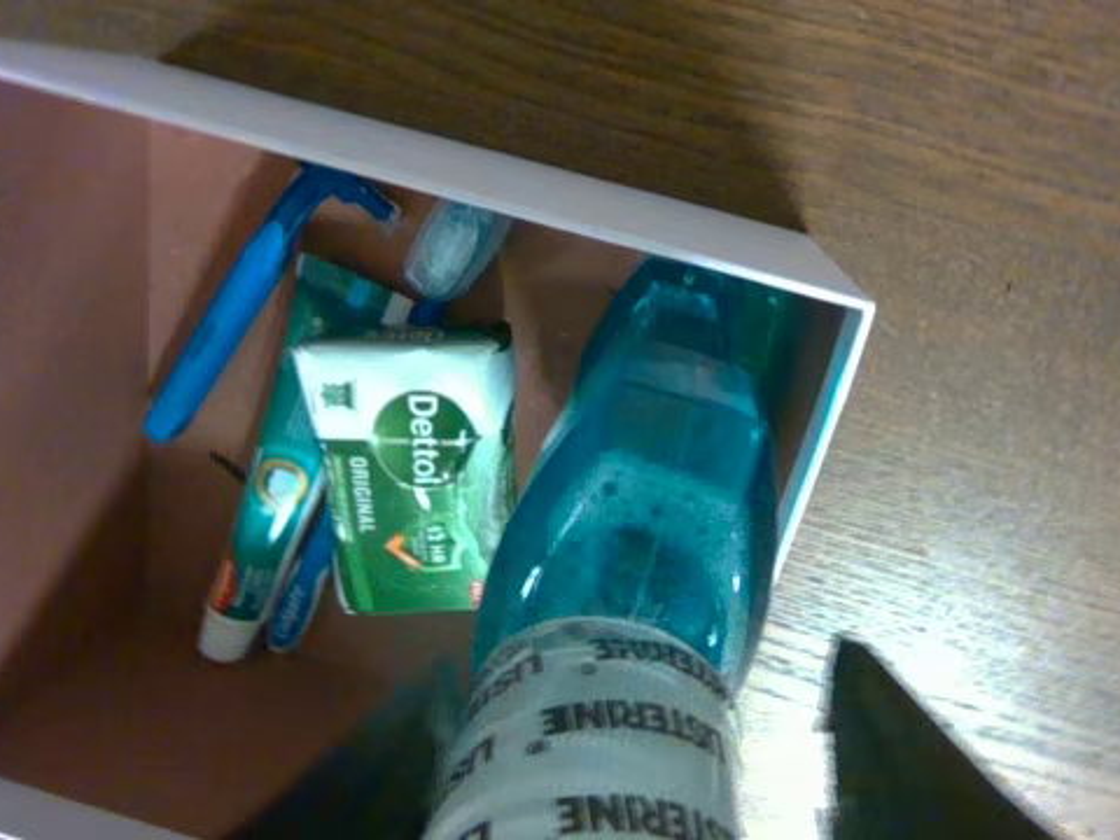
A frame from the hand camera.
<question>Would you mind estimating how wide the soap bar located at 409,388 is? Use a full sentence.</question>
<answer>To grasp the soap bar located at 409,388, the gripper must open about 5.0 cm.</answer>
